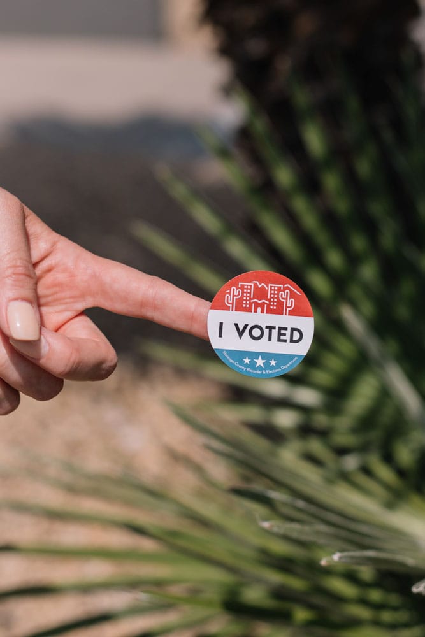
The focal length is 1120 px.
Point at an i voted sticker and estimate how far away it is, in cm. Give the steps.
Position in the image: (261, 323)
Edge pixels: (232, 279), (289, 371)
Apparent size = sqrt((289 - 232)^2 + (371 - 279)^2) = 108 px
Real size ≈ 5.0 cm
Depth = focal length * real size / apparent size = 1120 * 5.0 / 108 = 51.9 cm
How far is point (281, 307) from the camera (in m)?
0.519
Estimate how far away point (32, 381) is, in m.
0.537
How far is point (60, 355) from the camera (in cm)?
51.7
